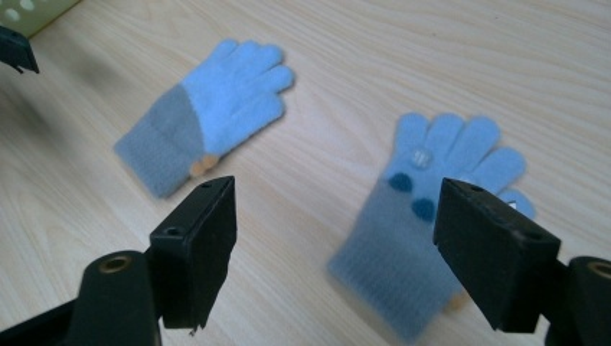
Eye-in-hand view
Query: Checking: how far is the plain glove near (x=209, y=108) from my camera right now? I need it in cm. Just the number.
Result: 22.0
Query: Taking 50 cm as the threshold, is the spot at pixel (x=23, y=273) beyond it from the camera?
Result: no
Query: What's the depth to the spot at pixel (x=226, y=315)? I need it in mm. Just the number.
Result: 176
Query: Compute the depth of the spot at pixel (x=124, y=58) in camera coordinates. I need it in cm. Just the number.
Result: 26.8
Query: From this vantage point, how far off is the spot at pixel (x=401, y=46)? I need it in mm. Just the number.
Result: 231
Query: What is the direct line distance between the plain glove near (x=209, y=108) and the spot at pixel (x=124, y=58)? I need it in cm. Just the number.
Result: 11.4
